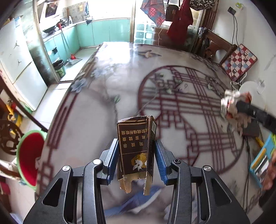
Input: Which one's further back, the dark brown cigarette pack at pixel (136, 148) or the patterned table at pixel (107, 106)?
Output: The patterned table.
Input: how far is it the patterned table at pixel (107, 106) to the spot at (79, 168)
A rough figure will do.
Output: 20 cm.
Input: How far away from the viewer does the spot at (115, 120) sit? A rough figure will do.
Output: 24 cm.
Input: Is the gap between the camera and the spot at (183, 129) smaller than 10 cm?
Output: No.
